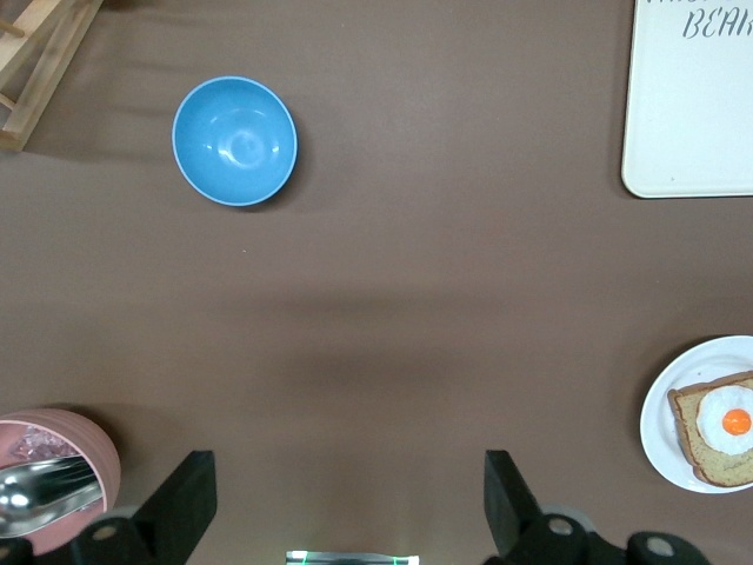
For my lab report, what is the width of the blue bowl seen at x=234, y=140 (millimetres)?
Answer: 137 millimetres
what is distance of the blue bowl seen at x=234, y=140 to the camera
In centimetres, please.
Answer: 53.3 centimetres
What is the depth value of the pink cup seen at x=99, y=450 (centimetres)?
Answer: 56.1 centimetres
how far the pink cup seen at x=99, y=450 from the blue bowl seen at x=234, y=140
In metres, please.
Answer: 0.416 metres
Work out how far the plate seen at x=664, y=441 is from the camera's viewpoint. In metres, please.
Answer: 0.604 metres
